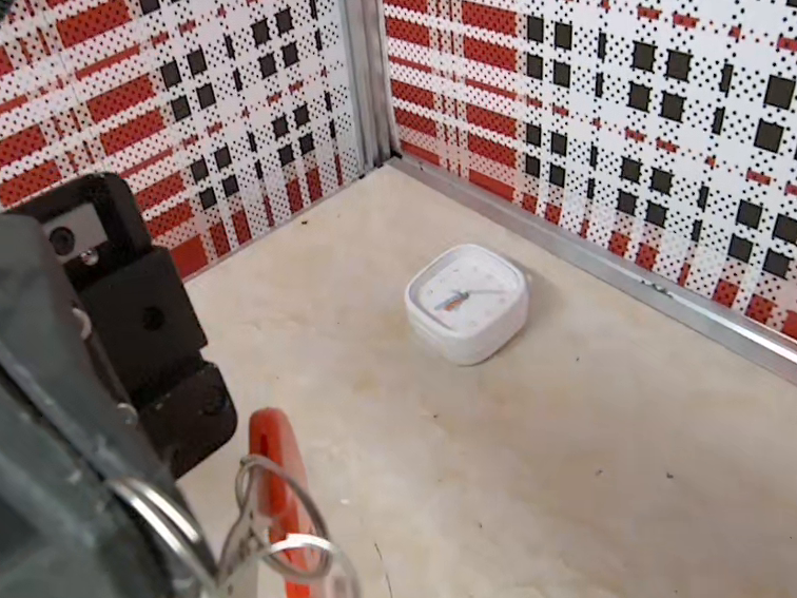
[request] To pick up the white alarm clock, how wide is it across? (Unit: m)
[reply] 0.100 m
[request] Depth of the white alarm clock from the viewer? (Unit: m)
[reply] 0.611 m
